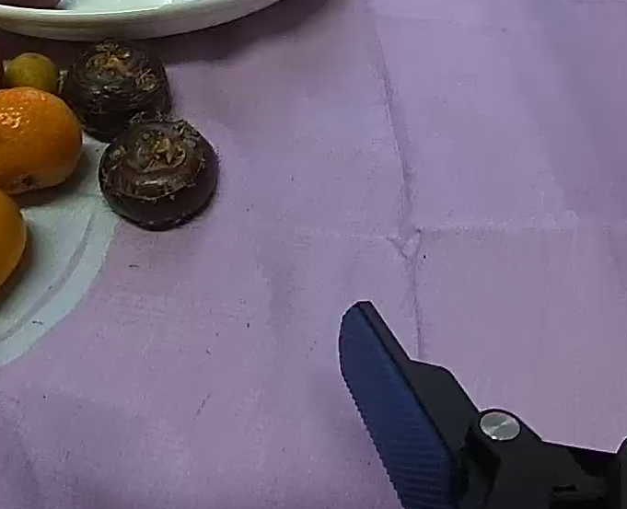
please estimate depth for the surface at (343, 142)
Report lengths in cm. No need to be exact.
The surface at (343, 142) sits about 22 cm away.
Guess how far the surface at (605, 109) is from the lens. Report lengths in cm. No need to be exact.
Estimated at 25 cm.
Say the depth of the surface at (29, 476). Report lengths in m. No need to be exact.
Roughly 0.14 m.
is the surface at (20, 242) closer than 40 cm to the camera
Yes.
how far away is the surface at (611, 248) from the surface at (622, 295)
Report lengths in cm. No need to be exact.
Close to 2 cm.
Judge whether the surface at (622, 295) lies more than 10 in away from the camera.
No.
